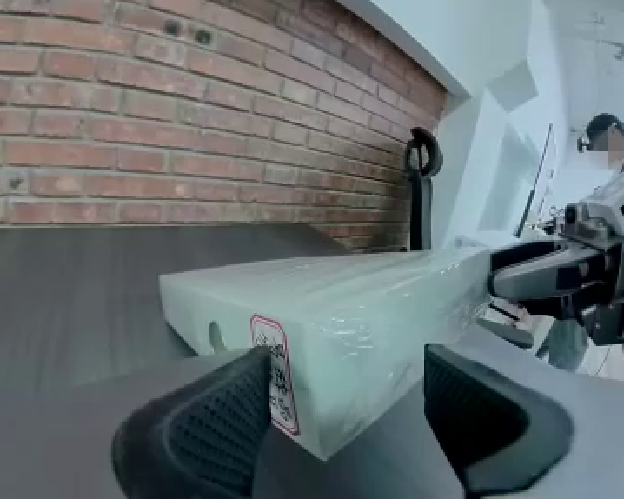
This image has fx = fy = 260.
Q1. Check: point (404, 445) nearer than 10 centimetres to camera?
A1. No

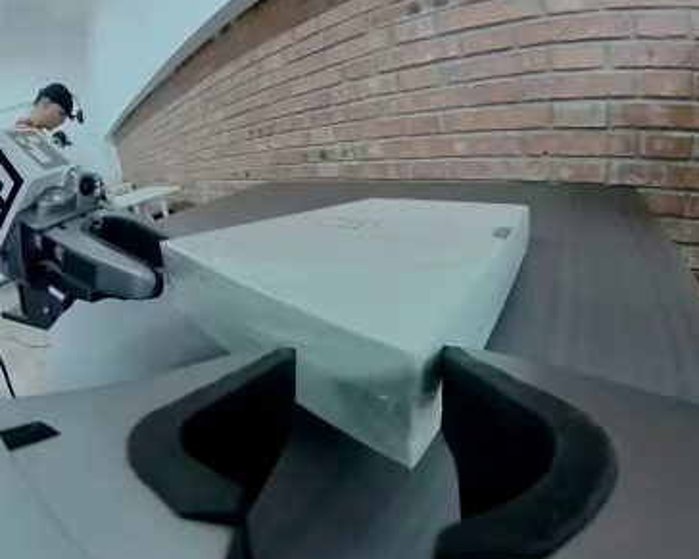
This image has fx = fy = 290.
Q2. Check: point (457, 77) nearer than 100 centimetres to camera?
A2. Yes

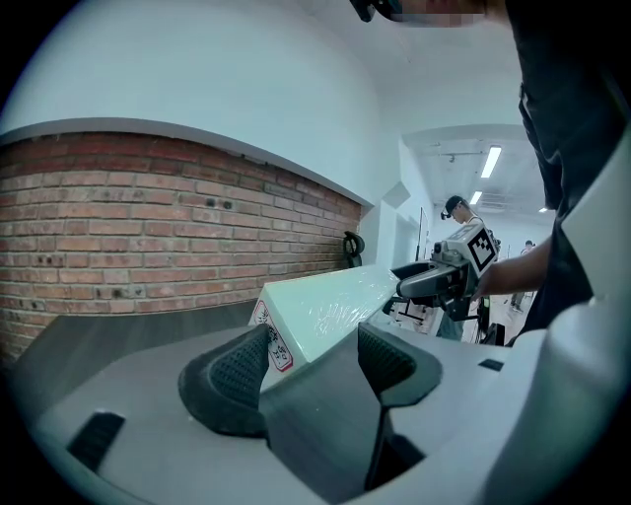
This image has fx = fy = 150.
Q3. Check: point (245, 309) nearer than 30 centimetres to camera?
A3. No

